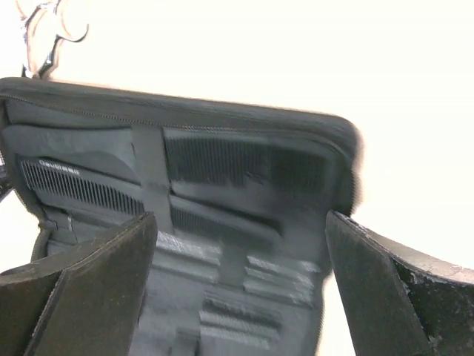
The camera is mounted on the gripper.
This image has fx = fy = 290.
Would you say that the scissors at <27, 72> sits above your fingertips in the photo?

Yes.

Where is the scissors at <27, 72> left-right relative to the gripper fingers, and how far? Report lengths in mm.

139 mm left.

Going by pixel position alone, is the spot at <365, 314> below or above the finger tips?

Below.

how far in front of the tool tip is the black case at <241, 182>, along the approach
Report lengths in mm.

Approx. 18 mm.

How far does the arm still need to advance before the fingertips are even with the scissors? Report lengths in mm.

Approx. 92 mm.

